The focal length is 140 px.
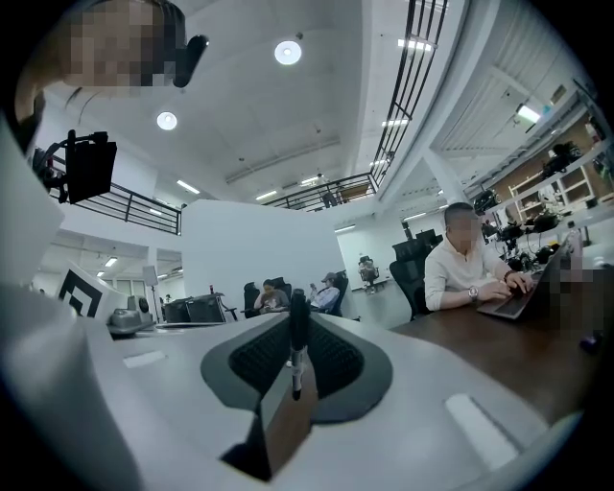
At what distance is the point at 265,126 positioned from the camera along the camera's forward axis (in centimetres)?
414.7

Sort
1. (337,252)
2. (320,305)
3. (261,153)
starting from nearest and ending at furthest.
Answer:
(320,305) → (337,252) → (261,153)

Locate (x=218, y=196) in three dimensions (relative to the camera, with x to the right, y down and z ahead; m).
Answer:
(-4.003, -2.148, 5.872)

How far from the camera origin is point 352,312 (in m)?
2.334

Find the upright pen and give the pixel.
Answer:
(297, 336)

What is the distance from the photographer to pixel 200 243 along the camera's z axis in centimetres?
304.8

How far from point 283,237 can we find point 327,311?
1.547 metres

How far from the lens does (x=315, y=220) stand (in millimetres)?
2741

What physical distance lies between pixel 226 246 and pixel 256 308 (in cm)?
148.0

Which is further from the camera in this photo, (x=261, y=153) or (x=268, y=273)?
(x=261, y=153)

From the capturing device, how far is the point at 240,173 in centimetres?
597.0

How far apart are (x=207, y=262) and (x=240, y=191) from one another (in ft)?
17.213

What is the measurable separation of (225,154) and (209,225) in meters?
3.635

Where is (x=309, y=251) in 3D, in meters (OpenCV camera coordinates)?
(0.065, 0.159, 2.602)

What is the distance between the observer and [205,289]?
2782 mm

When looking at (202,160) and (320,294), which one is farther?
(202,160)

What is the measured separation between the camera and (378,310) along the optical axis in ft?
8.829

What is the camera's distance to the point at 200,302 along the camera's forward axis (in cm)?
224.9
